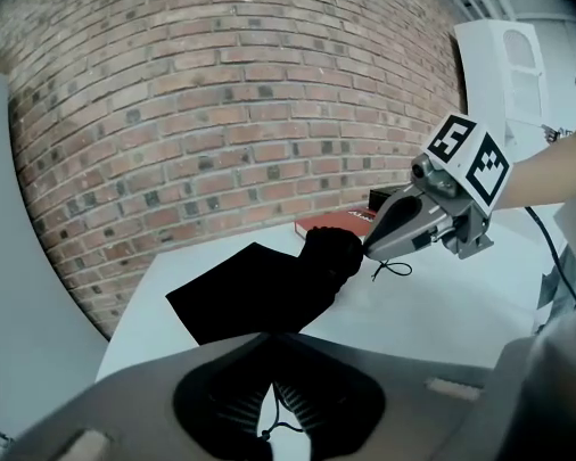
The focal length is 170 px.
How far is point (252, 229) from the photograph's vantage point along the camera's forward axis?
0.548 meters

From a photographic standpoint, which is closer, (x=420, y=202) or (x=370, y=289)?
(x=420, y=202)

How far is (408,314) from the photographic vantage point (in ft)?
0.694

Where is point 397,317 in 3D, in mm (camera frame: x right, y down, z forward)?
(163, 120, 211)

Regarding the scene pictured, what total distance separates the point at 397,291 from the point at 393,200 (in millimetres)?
150

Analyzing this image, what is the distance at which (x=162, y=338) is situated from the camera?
0.189 meters

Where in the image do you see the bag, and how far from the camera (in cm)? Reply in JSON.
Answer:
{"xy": [251, 294], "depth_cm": 26.8}

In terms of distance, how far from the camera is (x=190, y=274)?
343mm

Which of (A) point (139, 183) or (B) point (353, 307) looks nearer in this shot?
(B) point (353, 307)

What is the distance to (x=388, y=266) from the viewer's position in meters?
0.318

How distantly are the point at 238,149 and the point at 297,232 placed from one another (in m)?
0.288

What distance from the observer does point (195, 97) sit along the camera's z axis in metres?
0.358

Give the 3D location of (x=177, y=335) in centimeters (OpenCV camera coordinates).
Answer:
(-16.6, 15.6, 19.7)

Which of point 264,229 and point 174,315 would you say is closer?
point 174,315

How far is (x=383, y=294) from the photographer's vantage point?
256mm

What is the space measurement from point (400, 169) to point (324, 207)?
42.7 centimetres

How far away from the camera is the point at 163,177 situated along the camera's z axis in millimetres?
394

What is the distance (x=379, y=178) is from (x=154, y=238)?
0.853 metres

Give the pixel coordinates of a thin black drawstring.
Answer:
[266, 434]
